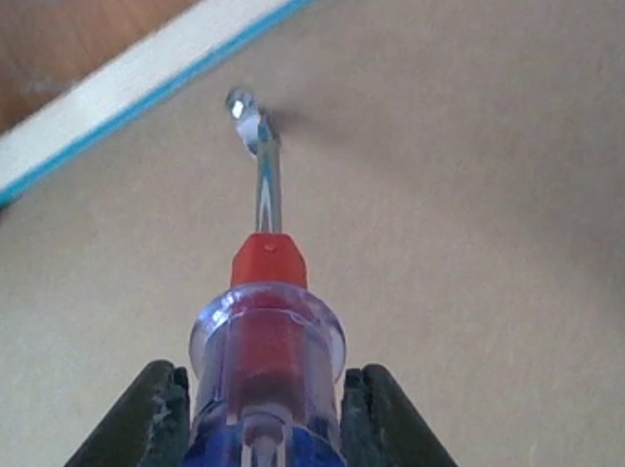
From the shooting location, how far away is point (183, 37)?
207 millimetres

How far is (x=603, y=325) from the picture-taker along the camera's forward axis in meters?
0.196

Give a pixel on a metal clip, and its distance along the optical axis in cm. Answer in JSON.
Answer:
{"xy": [245, 112], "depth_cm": 20.7}

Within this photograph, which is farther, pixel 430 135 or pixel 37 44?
pixel 37 44

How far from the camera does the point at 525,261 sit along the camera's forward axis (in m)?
0.198

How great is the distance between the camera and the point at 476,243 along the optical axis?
199mm

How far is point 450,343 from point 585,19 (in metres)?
0.096

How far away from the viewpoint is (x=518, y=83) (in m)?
0.198

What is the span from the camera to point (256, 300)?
0.107 m

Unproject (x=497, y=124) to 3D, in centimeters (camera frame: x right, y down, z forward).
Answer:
(5.1, -3.0, 19.9)

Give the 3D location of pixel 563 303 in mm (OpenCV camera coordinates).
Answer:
(66, 18, 197)

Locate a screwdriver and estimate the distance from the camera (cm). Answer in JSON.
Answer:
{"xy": [269, 261], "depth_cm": 12.1}

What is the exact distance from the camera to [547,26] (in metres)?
0.198

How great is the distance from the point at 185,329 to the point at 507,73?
117mm

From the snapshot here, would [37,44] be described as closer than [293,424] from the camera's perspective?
No

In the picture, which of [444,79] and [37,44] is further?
[37,44]

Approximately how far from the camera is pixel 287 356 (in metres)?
0.099

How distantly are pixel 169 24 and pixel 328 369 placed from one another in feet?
0.462

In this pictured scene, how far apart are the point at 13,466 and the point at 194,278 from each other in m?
0.081
